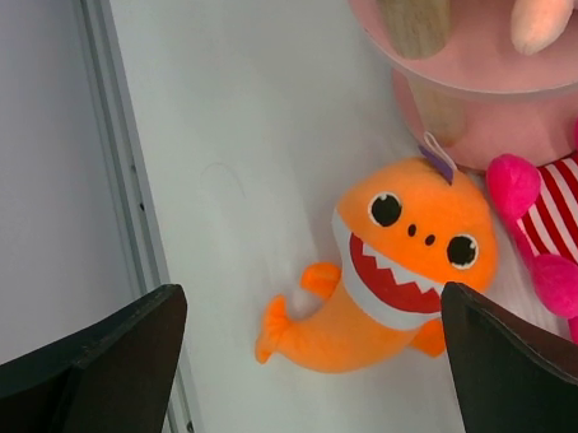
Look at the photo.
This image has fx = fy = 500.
Q: Would you agree or disagree with calling it a mistake to say the orange fish is left of the gripper from the camera's view? Return JSON.
A: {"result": "agree"}
Q: Going to the orange fish and then back again, does the gripper move leftward first, in the camera's view? Return JSON.
A: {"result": "no"}
